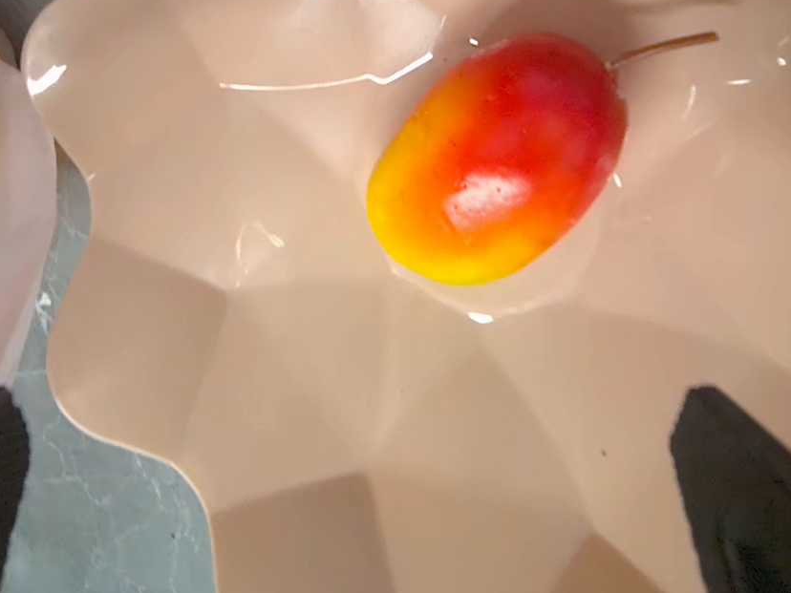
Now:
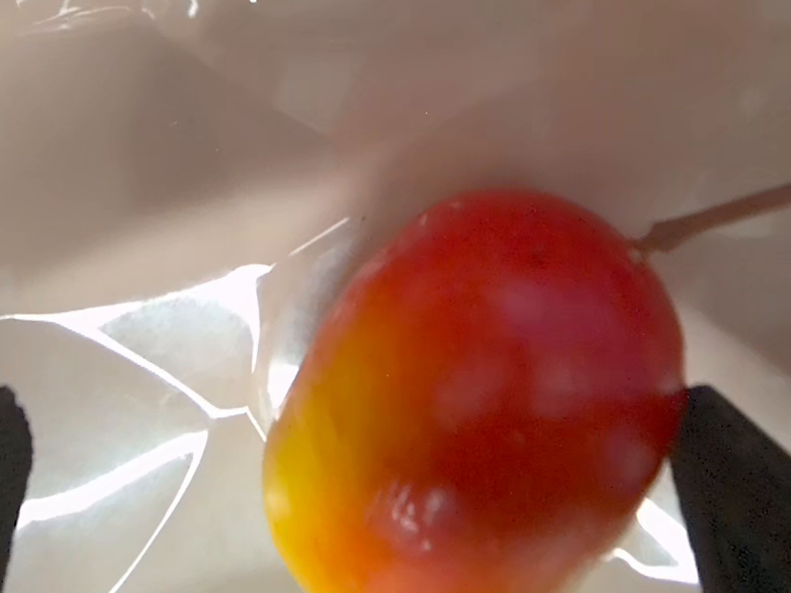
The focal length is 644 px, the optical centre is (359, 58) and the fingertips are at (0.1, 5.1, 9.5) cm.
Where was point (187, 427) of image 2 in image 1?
[317, 179]
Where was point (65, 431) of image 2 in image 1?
[247, 162]
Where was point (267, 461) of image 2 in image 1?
[376, 170]
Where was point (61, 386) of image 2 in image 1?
[249, 134]
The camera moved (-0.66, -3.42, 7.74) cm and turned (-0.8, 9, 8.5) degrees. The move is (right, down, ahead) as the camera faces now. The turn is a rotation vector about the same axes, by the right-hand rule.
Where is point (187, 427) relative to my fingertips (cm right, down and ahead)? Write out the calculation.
Match in image 1: (317, 179)
Lens distortion: small
Without the rotation = (317, 179) rotated by (0.8, -9, -8.5) degrees = (232, 185)
Disparity in y = 185 - 427 = -242 px
Pixels from centre = 185 - 58 = 127 px
Depth = (focal length * move down - pixels from centre * move ahead) / disparity = (644 * (-3.42) - 127 * 7.74) / (-242) = (-2202.48 - 982.98) / (-242) = -3185.46 / (-242) = 13.2 cm
Right of the camera ≈ -3.5 cm
Down from the camera ≈ 7.1 cm
From the fingertips = (right, down, depth) - fingertips = (-3.5, 7.1, 13.2) - (0.1, 5.1, 9.5) = (-3.6, 2.0, 3.7) cm
If I closed now, would that point be between the fingertips? no
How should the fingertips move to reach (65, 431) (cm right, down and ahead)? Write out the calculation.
Match in image 1: (247, 162)
Lens distortion: small
Without the rotation = (247, 162) rotated by (0.8, -9, -8.5) degrees = (157, 180)
Disparity in y = 180 - 431 = -251 px
Pixels from centre = 180 - 58 = 122 px
Depth = (focal length * move down - pixels from centre * move ahead) / disparity = (644 * (-3.42) - 122 * 7.74) / (-251) = (-2202.48 - 944.28) / (-251) = -3146.76 / (-251) = 12.5 cm
Right of the camera ≈ -5.7 cm
Down from the camera ≈ 6.8 cm
From the fingertips = (right, down, depth) - fingertips = (-5.7, 6.8, 12.5) - (0.1, 5.1, 9.5) = (-5.8, 1.7, 3.0) cm
If I closed now, would that point be between the fingertips? no
